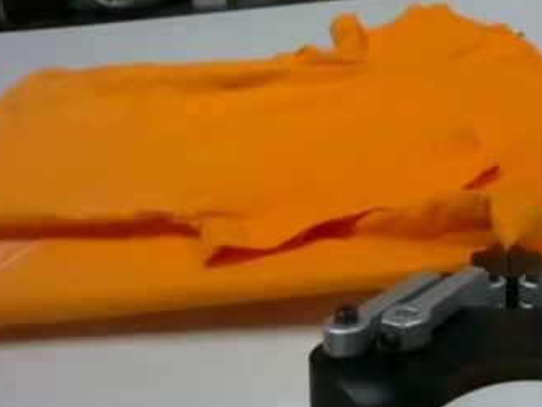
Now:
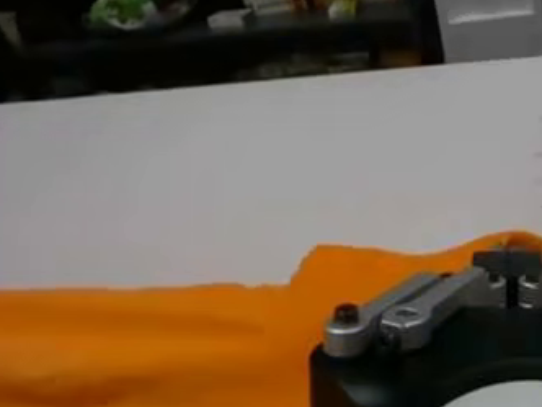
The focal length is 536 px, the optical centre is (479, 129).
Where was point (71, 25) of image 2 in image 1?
[58, 2]
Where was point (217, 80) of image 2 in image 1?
hidden
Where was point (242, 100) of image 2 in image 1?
[242, 21]
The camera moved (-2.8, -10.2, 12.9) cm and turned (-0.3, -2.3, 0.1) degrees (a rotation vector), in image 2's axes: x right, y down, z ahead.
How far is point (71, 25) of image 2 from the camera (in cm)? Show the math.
Same point in image 1: (58, 2)
Lens distortion: too large to triangulate
Estimated depth ≈ 183.6 cm
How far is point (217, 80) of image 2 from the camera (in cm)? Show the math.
Same point in image 1: hidden, so can't triangulate
Estimated depth ≈ 202.2 cm
